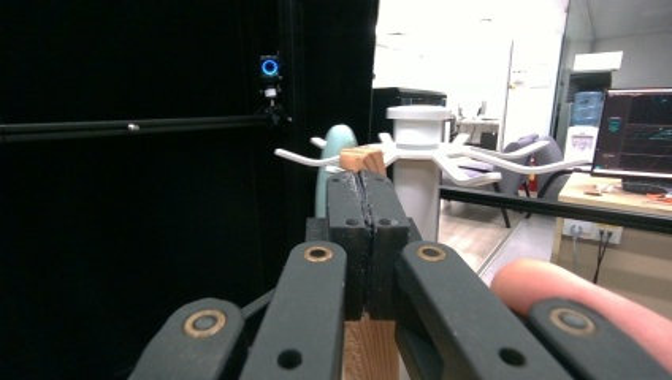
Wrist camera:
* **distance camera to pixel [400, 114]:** 13.1 centimeters
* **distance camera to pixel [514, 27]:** 415.4 centimeters
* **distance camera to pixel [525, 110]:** 418.5 centimeters
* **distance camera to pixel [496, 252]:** 250.6 centimeters
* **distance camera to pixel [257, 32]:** 128.3 centimeters
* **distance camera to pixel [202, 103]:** 114.5 centimeters
